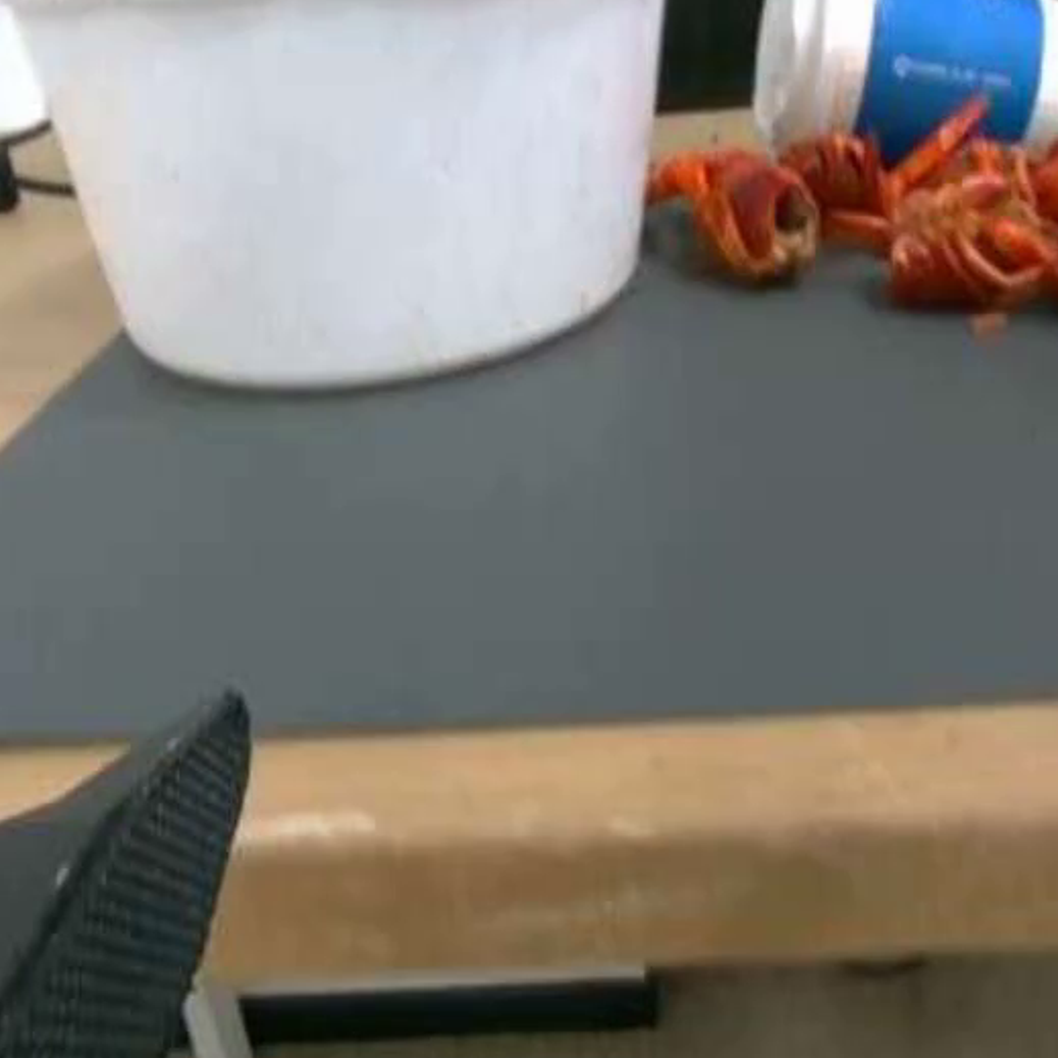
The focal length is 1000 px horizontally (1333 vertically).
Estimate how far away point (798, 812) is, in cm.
15.4
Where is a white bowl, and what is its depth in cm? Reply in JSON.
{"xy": [357, 149], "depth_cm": 26.2}
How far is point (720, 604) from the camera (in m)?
0.199
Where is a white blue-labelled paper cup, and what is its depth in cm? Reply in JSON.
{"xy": [887, 27], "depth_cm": 39.7}
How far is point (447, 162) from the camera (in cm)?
27.0
